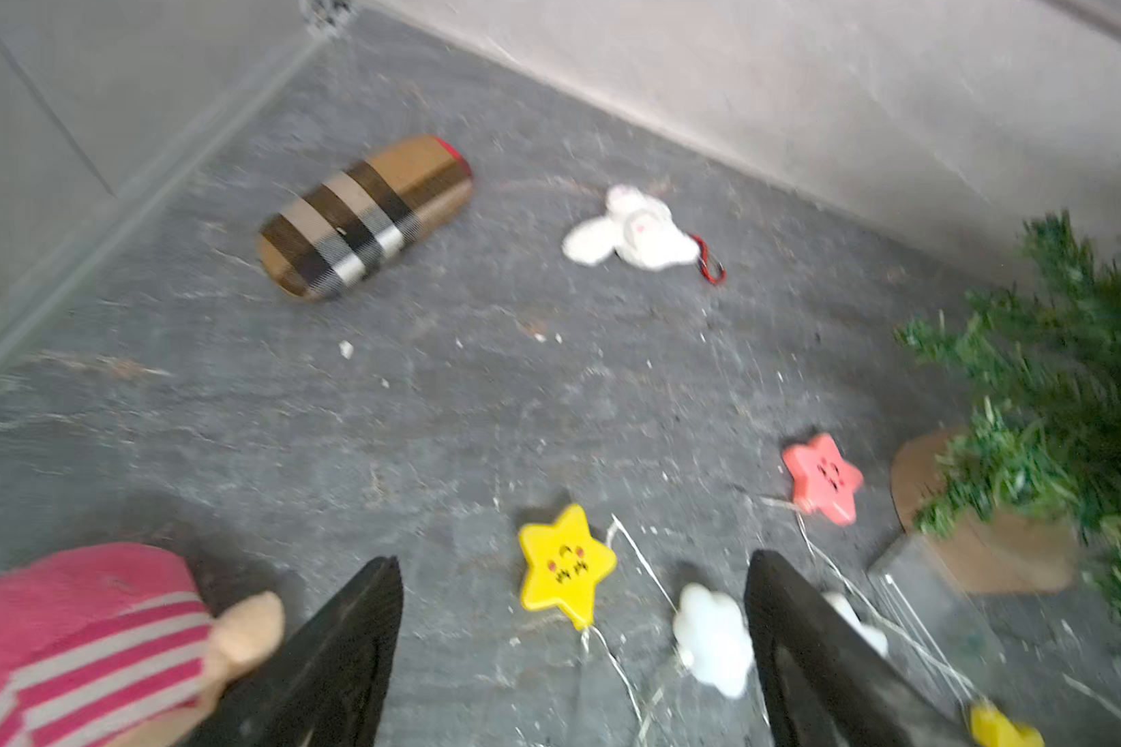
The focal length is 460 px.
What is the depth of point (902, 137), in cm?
47.1
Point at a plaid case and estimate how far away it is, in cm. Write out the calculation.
Location: (368, 215)
Edges: (270, 279), (458, 152)
Size in pixels = √((458 - 270)² + (279 - 152)²) = 227 px
Physical size ≈ 15.6 cm
Depth = focal length · physical size / size in pixels = 460 · 15.6 / 227 = 31.6 cm
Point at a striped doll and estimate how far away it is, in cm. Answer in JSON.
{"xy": [62, 644], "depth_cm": 15.7}
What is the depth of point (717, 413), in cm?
35.2
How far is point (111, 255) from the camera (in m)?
0.293
